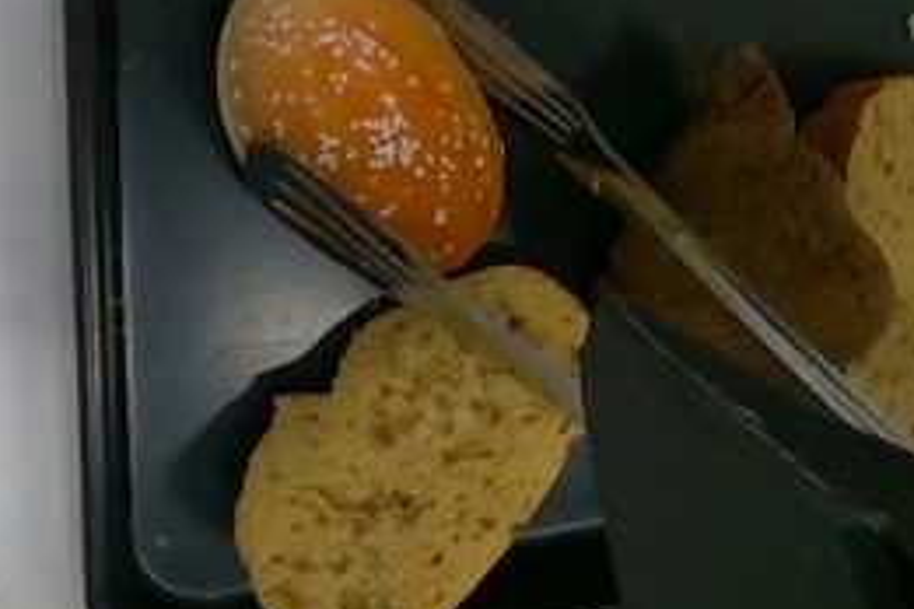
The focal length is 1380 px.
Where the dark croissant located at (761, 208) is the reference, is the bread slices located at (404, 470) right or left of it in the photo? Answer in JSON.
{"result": "left"}
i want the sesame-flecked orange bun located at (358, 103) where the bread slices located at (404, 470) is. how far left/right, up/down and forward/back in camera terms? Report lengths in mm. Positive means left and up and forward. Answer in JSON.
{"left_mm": -14, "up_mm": -87, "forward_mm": 44}
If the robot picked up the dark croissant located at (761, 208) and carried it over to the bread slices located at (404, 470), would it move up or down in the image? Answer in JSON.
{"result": "down"}
